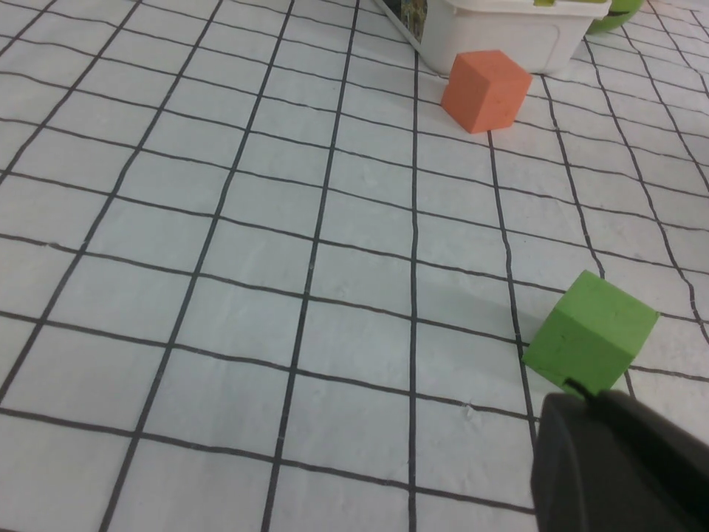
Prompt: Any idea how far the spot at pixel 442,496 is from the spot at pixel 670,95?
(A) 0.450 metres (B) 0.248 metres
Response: A

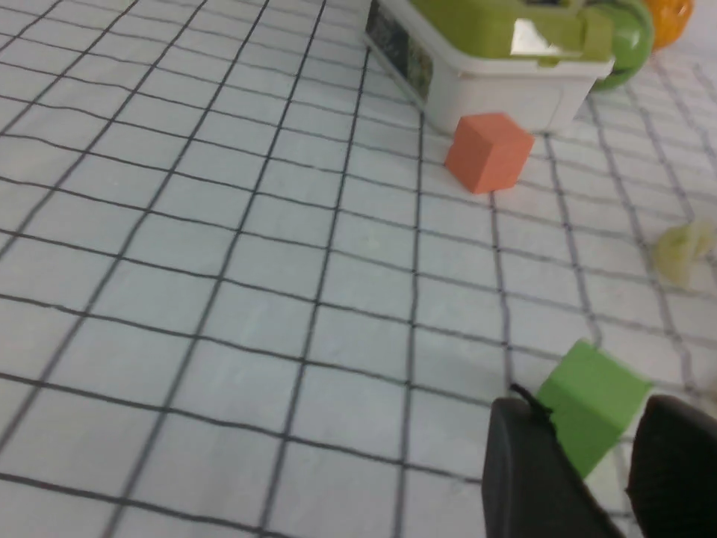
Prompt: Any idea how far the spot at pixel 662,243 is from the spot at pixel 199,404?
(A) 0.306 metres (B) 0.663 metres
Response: A

